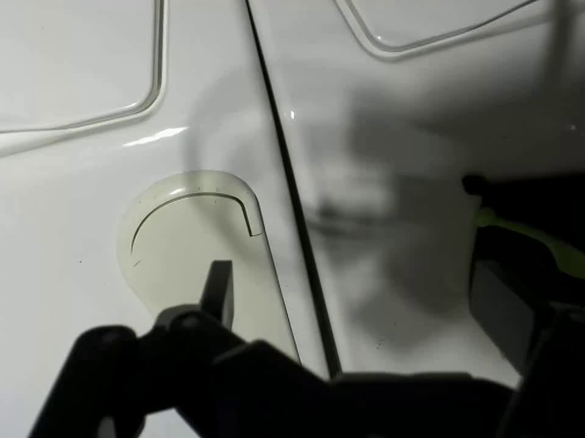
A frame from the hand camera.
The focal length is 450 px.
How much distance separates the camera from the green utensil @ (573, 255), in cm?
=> About 43.5 centimeters
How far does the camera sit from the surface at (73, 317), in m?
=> About 0.423 meters
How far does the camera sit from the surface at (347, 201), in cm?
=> About 40.9 centimeters
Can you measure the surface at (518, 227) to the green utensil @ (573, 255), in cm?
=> About 6.2 centimeters
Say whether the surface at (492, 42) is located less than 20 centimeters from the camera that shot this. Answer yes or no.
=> No
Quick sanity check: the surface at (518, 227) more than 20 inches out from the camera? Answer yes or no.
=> No
